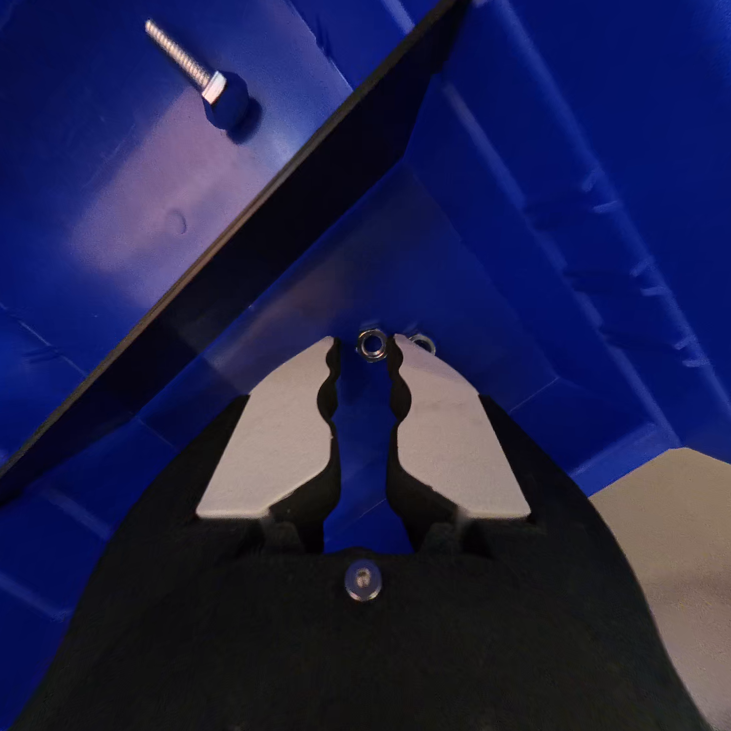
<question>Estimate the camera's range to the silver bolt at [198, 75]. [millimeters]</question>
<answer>~111 mm</answer>
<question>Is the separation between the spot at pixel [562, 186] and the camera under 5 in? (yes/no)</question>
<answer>yes</answer>
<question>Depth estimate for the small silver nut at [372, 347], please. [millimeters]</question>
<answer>~153 mm</answer>
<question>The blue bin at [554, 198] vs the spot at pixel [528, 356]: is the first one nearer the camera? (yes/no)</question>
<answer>yes</answer>
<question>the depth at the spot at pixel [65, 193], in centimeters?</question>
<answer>~13.3 cm</answer>
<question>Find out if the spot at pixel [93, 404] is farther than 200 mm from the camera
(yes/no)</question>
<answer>no</answer>
